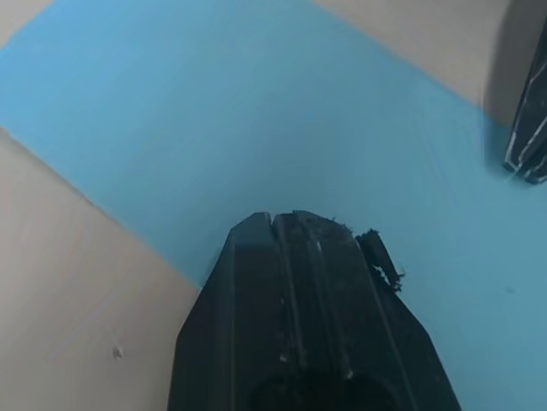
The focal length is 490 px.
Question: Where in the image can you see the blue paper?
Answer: (219, 100)

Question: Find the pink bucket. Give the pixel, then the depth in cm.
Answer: Pink bucket not visible.

